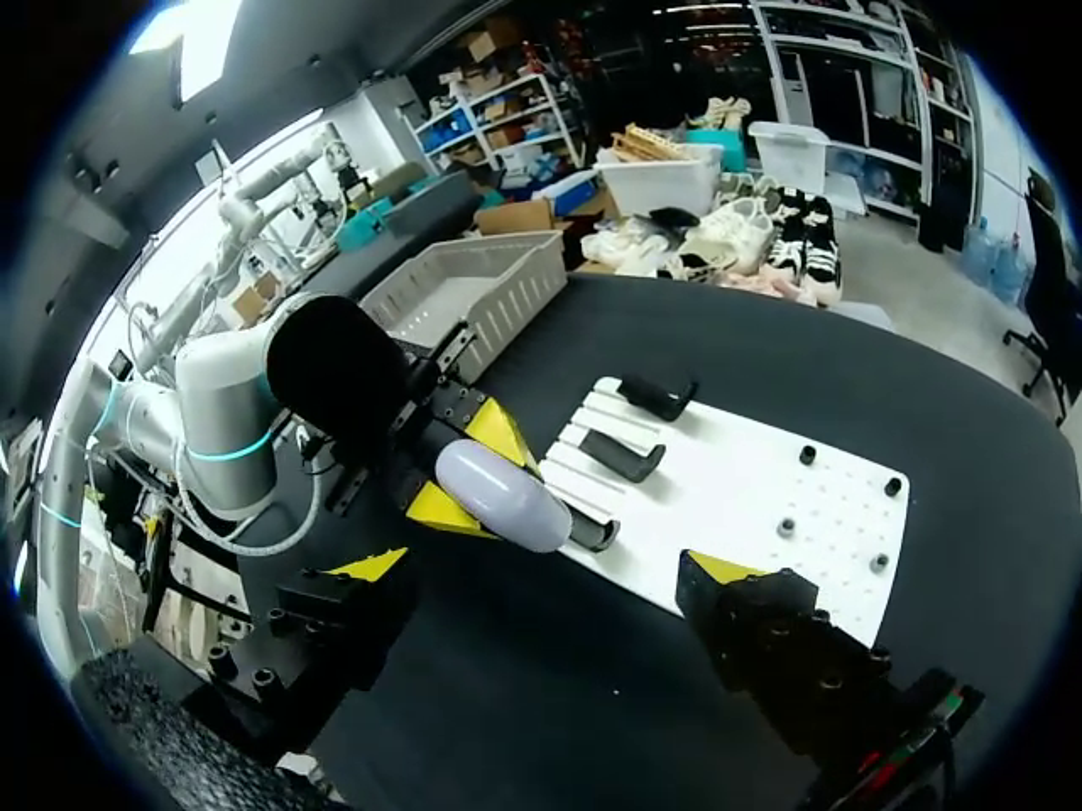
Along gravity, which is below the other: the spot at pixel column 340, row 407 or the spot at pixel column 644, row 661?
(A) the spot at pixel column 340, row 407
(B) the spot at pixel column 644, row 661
B
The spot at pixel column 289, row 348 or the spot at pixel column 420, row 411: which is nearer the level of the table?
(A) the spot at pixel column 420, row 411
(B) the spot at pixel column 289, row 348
A
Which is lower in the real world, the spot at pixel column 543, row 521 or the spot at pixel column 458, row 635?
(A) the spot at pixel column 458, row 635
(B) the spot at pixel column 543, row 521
A
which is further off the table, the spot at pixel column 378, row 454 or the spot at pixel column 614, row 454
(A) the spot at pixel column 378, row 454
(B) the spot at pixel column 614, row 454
A
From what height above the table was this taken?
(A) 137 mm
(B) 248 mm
B
